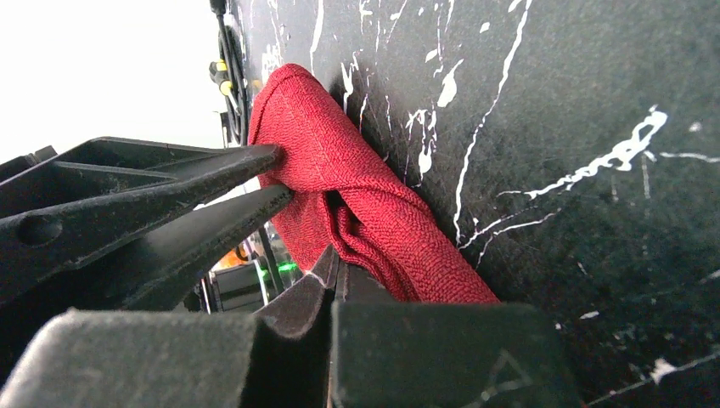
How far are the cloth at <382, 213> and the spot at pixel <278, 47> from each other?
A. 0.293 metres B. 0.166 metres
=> B
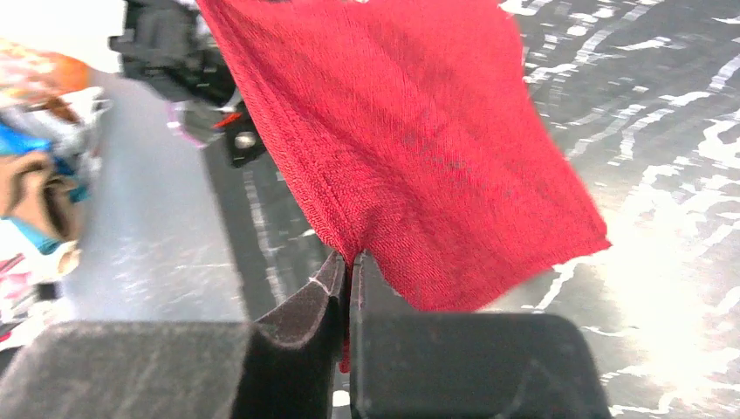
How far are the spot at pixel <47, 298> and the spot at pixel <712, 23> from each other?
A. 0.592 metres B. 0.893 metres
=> B
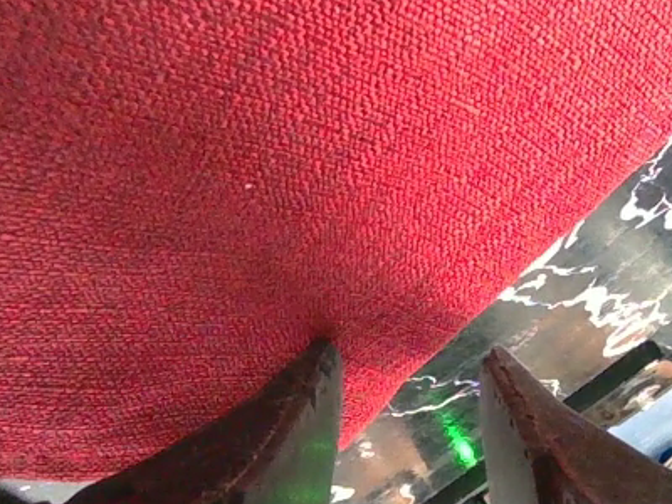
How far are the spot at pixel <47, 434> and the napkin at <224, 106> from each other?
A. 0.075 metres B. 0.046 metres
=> A
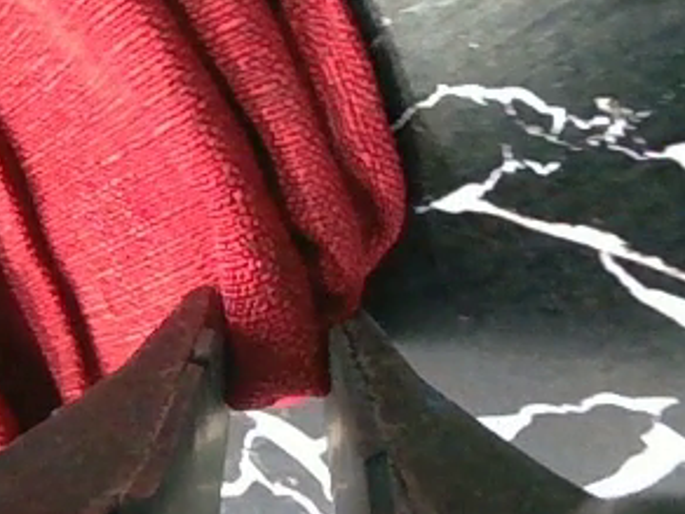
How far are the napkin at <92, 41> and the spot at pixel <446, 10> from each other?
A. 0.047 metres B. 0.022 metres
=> A
